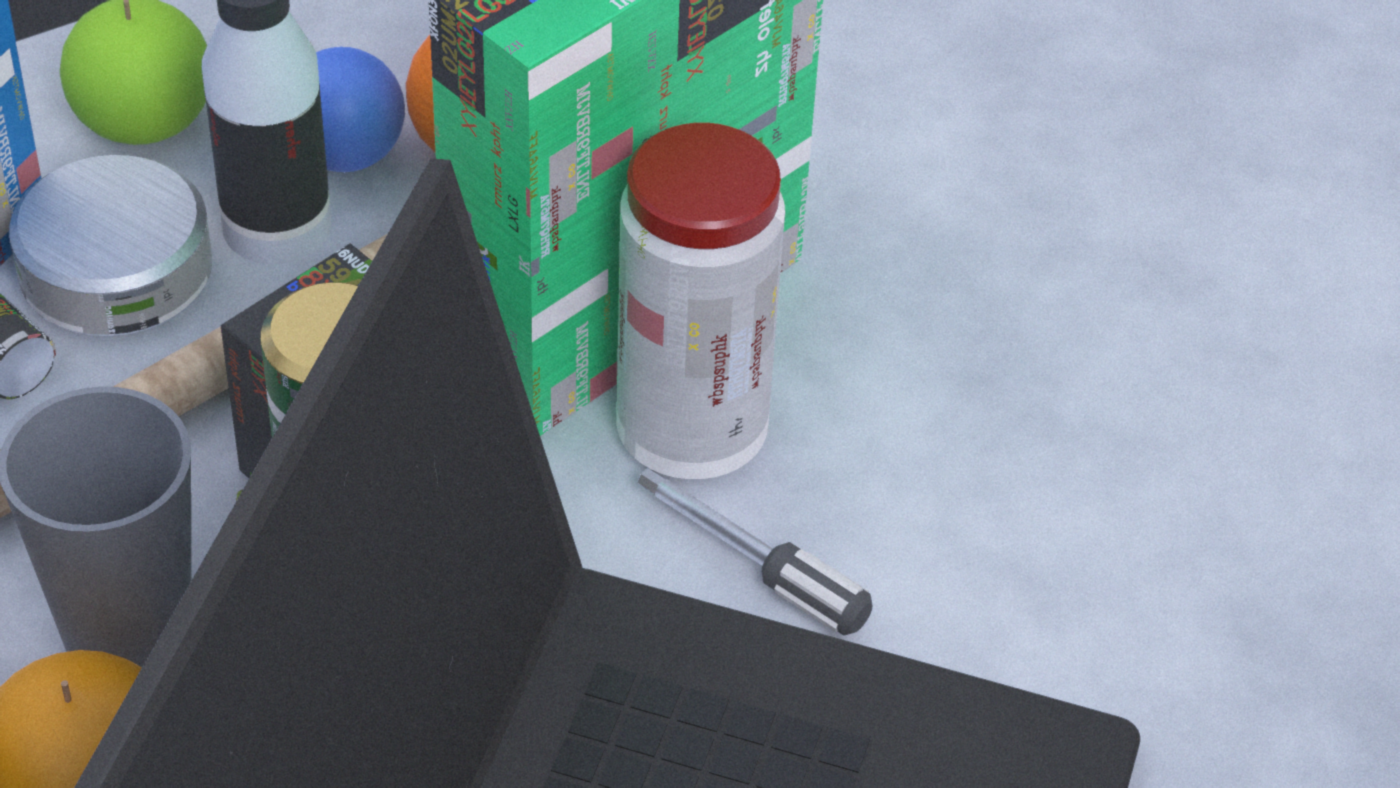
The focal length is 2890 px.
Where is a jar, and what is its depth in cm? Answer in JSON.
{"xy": [698, 299], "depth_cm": 112.7}
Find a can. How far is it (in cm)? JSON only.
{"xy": [111, 245], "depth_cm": 124.7}
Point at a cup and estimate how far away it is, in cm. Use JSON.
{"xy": [101, 482], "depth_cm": 112.1}
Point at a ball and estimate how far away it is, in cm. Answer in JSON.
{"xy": [358, 108], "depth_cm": 129.2}
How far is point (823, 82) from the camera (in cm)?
138.4
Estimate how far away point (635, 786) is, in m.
1.097
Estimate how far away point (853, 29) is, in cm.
141.0
